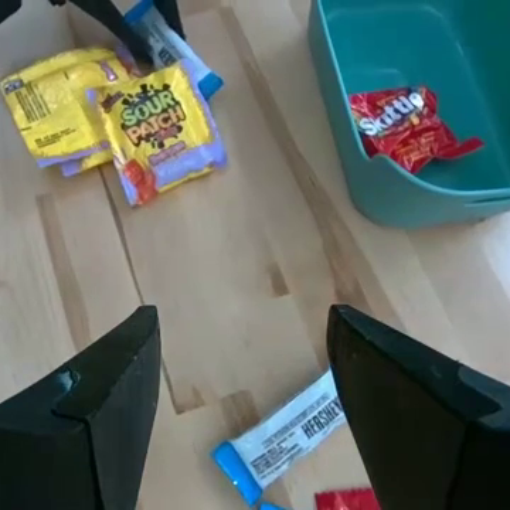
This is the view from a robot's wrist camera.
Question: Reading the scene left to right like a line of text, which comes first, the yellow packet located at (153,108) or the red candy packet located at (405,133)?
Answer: The yellow packet.

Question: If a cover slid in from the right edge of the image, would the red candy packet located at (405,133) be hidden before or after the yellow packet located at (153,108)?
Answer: Before.

